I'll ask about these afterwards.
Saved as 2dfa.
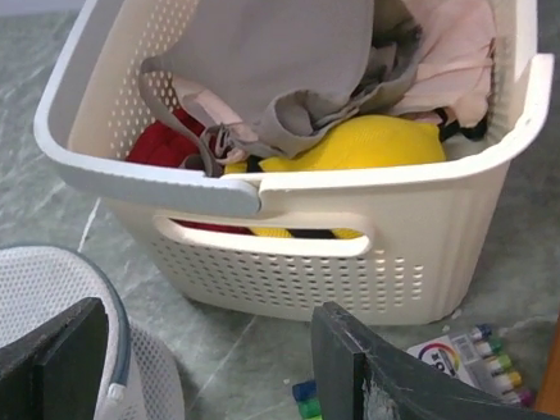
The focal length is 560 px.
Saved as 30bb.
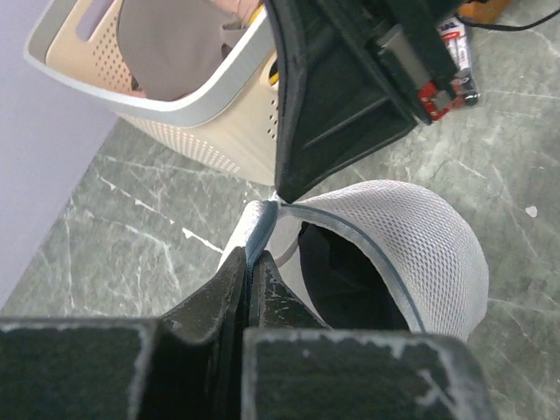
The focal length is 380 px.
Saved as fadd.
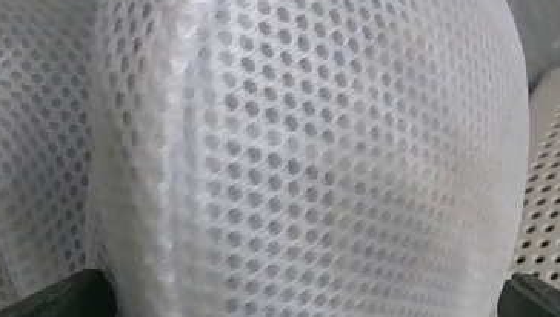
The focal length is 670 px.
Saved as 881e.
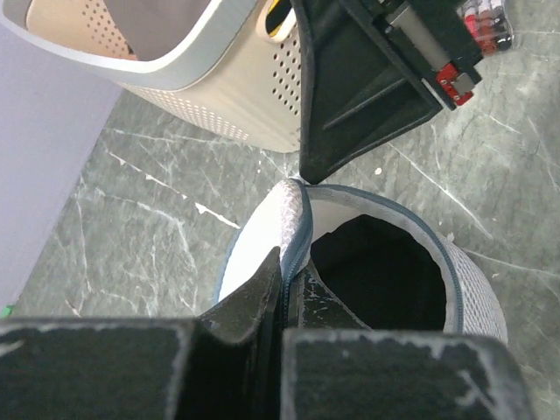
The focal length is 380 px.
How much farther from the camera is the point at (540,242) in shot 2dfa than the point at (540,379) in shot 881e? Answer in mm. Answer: 165 millimeters
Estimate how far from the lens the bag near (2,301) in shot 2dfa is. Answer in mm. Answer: 323 millimeters
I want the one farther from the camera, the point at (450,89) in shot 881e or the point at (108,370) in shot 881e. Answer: the point at (450,89) in shot 881e
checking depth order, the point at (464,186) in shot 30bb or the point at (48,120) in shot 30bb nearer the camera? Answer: the point at (464,186) in shot 30bb
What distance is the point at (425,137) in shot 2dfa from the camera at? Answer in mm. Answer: 386 millimeters
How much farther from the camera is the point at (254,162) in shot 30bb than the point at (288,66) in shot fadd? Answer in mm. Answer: 273 millimeters
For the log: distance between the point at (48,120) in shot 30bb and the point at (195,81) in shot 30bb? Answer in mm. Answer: 311 millimeters
